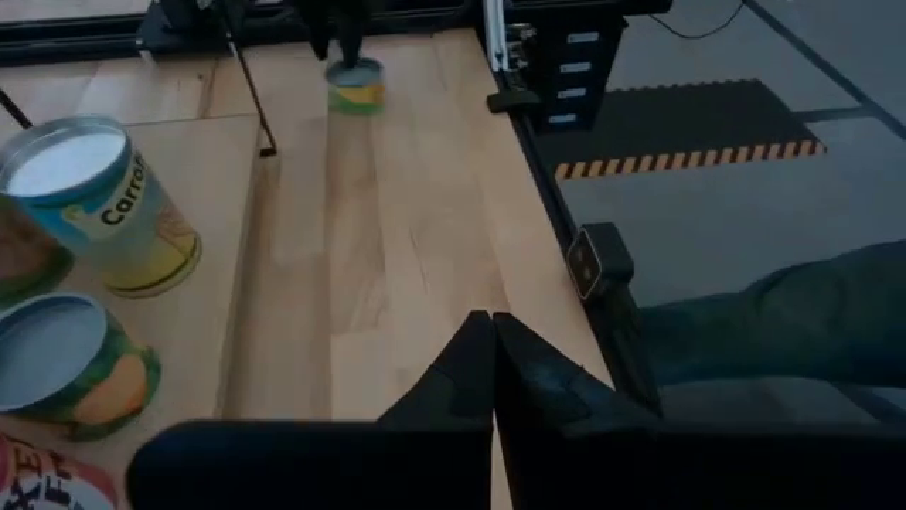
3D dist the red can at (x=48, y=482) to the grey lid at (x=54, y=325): 83 millimetres
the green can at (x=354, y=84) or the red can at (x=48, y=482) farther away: the green can
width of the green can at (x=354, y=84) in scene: 58 millimetres
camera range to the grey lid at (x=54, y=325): 241 millimetres
